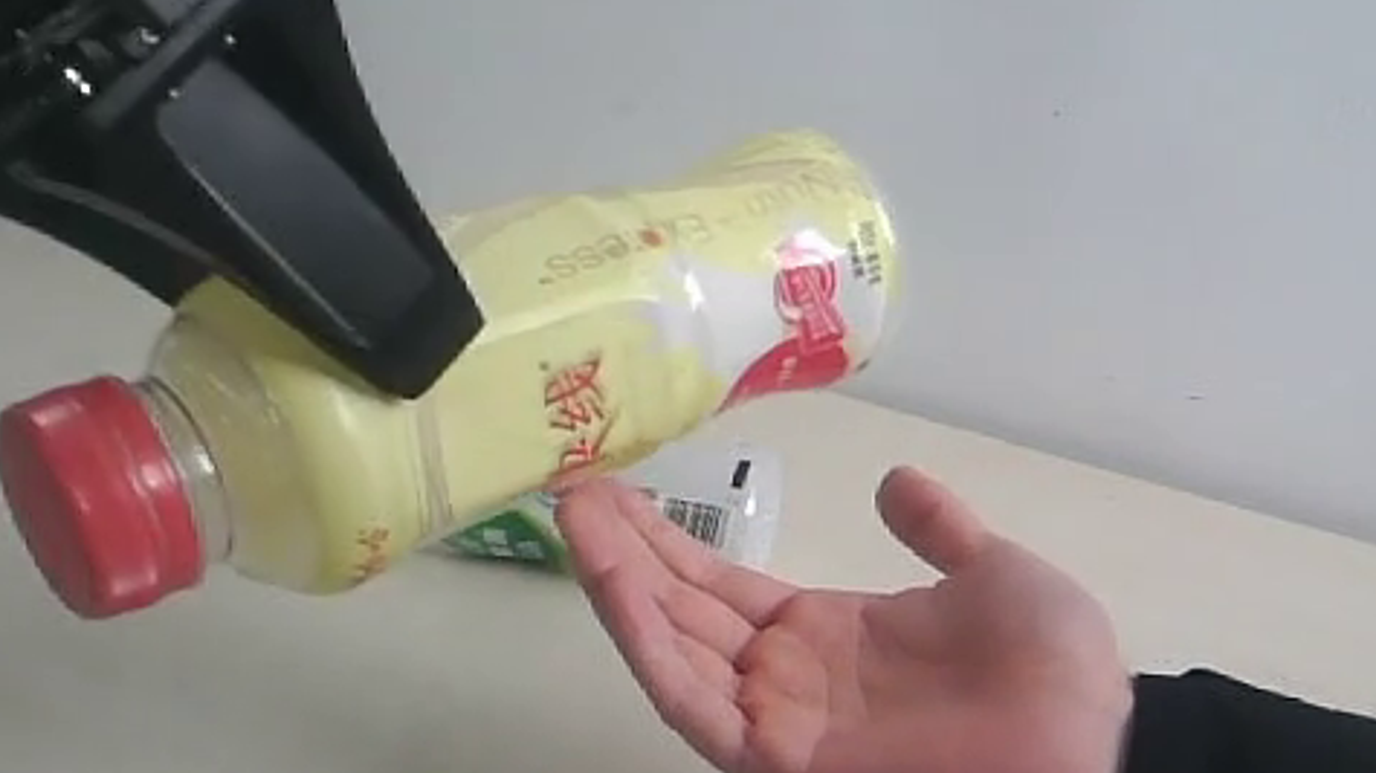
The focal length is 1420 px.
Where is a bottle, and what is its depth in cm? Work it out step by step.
Pixel: (647, 311)
Opposite edges: (10, 505), (893, 274)
Size in the image = √((893 − 10)² + (505 − 274)²) = 913 px
Real size ≈ 18.2 cm
Distance from the camera = focal length × real size / size in the image = 1420 × 18.2 / 913 = 28.3 cm
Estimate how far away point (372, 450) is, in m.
0.237
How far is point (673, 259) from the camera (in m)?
0.282
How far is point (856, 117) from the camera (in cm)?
71.1
